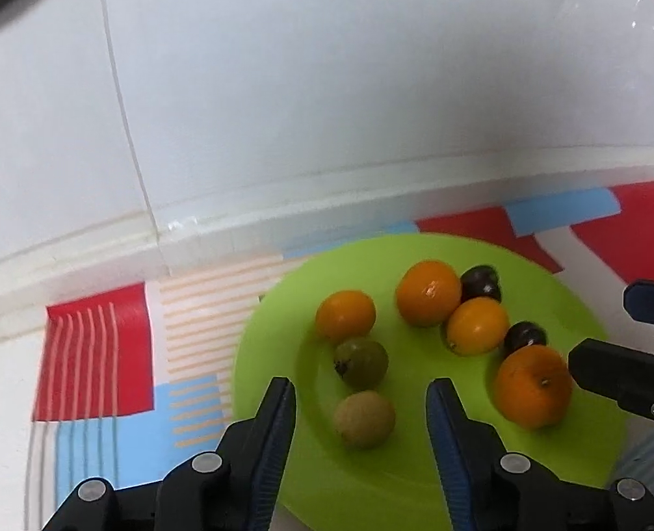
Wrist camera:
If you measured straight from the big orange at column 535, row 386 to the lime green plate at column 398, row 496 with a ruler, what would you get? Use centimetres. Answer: Approx. 8 centimetres.
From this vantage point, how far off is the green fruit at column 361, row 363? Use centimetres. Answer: Approx. 19 centimetres.
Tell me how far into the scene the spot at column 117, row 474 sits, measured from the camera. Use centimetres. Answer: Approx. 17 centimetres.
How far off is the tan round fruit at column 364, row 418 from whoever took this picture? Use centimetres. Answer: Approx. 17 centimetres.
